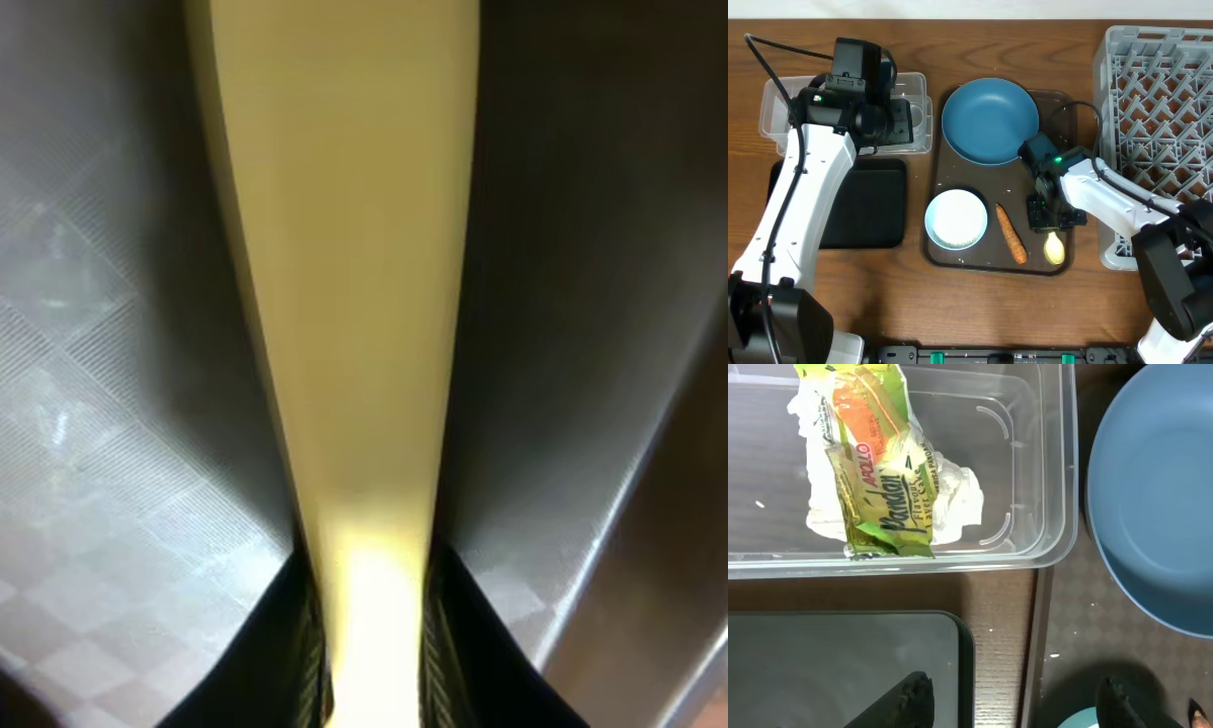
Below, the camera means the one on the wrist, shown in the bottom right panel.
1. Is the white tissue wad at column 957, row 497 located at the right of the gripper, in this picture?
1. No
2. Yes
1
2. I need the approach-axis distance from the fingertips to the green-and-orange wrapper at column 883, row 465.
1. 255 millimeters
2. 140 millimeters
2
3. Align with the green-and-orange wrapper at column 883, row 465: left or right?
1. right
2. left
2
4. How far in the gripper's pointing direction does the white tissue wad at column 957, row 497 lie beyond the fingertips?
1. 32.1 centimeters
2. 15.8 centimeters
2
